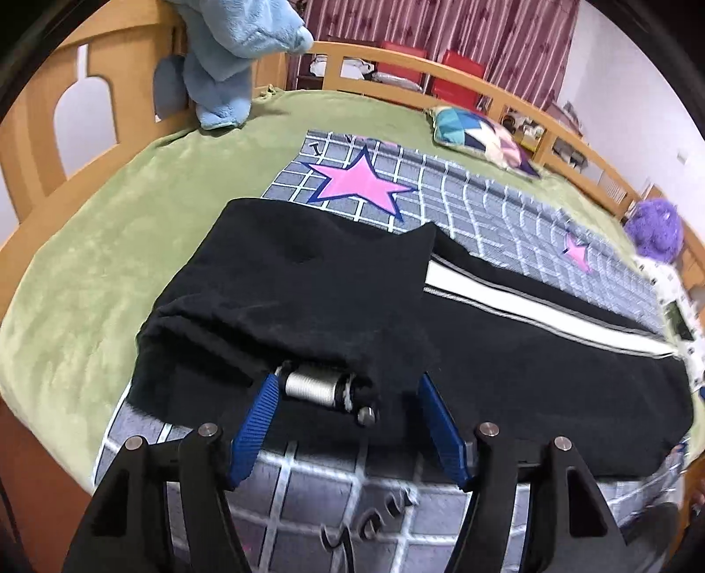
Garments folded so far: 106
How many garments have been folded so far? So far, 106 garments have been folded.
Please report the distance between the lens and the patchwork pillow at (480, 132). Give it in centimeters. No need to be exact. 61
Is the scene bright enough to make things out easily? Yes, the room is well lit and the main items on the bed are easy to see.
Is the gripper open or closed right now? The gripper is open, with a wide gap between its two fingers.
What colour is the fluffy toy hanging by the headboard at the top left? It is light blue.
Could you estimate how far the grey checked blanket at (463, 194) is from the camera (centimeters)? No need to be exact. 42
